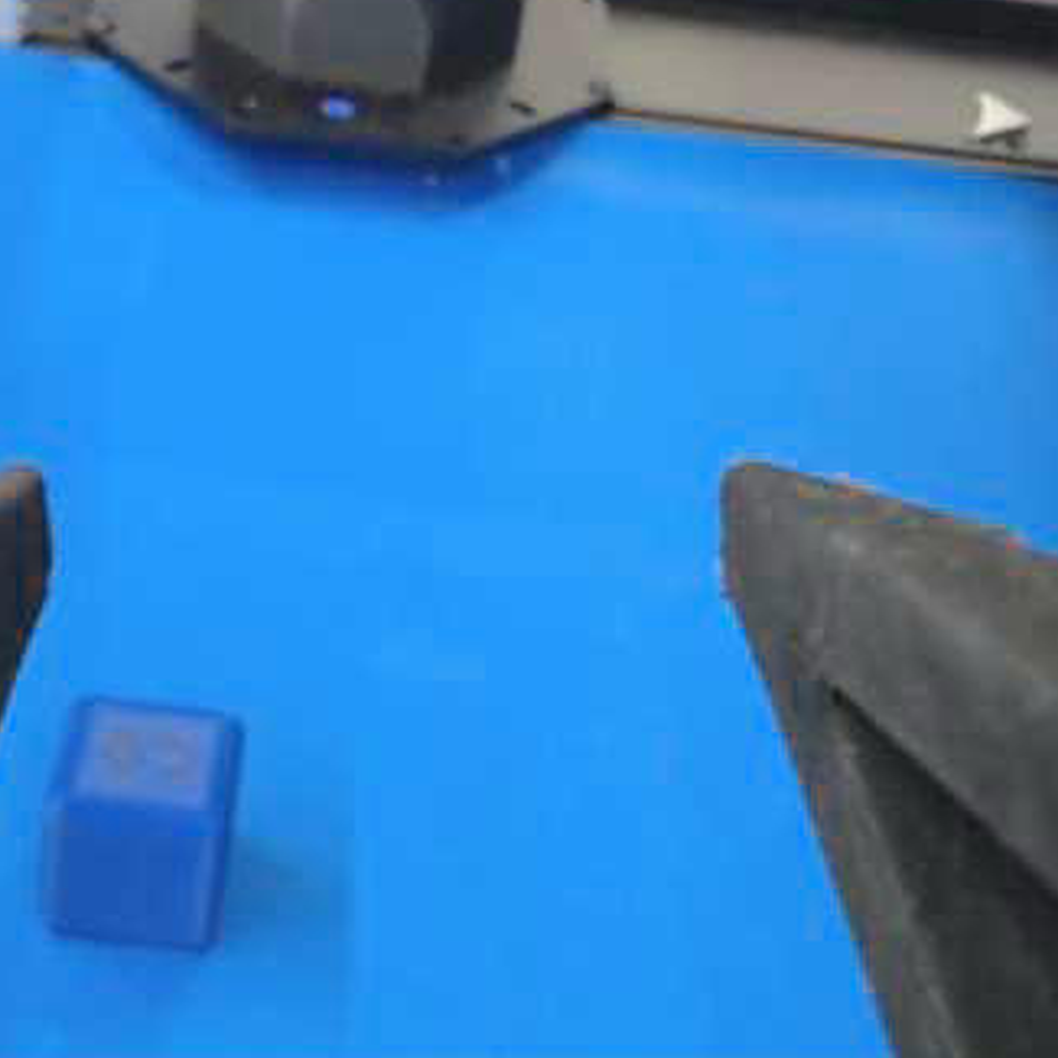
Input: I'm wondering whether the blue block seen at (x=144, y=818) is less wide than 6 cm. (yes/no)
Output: yes
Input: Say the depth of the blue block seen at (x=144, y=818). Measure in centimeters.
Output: approx. 44.8 cm
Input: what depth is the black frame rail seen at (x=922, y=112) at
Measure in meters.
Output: approx. 0.869 m
